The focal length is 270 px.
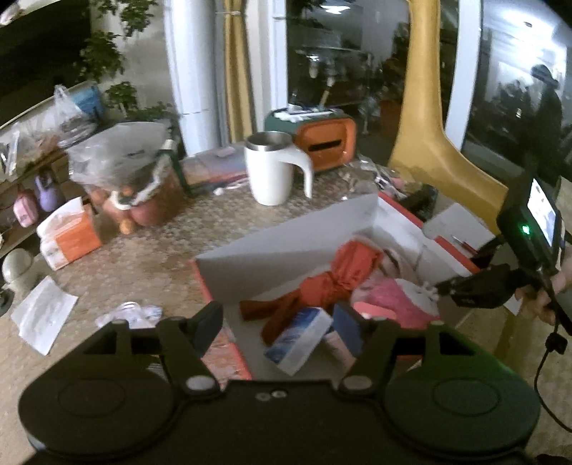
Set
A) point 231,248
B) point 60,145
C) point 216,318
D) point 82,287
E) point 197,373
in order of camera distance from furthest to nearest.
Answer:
point 60,145 > point 82,287 > point 231,248 > point 216,318 > point 197,373

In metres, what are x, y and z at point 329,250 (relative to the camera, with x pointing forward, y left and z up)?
(0.378, -0.070, -0.009)

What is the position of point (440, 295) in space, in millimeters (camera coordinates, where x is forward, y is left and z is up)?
(267, -187, -60)

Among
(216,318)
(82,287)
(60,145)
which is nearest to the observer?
(216,318)

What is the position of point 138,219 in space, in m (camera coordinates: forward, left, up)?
(0.462, 0.273, 0.048)

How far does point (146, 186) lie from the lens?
0.45m

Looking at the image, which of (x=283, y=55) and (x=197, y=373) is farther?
(x=283, y=55)

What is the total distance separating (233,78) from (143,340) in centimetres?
168.7

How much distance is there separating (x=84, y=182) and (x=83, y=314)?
224 millimetres

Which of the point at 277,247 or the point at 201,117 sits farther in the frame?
the point at 201,117

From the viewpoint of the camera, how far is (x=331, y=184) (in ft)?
1.95

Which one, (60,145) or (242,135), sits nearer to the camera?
(60,145)

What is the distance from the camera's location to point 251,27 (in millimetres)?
1214

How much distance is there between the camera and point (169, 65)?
1356 mm

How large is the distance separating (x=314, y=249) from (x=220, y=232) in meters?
0.20

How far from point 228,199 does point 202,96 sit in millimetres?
1274

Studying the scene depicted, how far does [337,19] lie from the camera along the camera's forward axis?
6.432 feet

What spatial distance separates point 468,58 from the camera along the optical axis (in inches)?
25.73

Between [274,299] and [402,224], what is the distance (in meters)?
0.20

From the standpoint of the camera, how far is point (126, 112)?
4.381 feet

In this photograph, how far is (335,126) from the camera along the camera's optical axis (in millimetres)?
552

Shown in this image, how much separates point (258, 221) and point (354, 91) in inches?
111.76

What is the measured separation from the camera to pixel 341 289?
0.995ft
